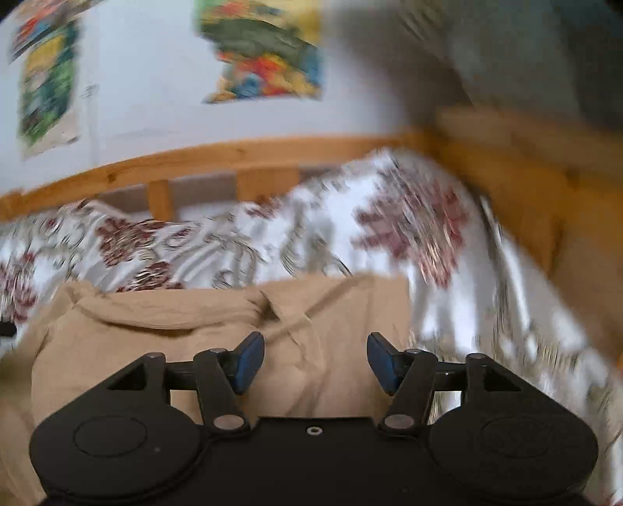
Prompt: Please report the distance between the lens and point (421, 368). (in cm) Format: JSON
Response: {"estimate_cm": 8.2}

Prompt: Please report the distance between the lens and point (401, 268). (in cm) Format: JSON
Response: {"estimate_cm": 29.7}

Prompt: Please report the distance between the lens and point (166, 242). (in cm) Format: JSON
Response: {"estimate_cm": 46.4}

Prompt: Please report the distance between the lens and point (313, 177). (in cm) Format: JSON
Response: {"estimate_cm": 52.4}

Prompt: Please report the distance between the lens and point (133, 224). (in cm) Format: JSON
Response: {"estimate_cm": 50.9}

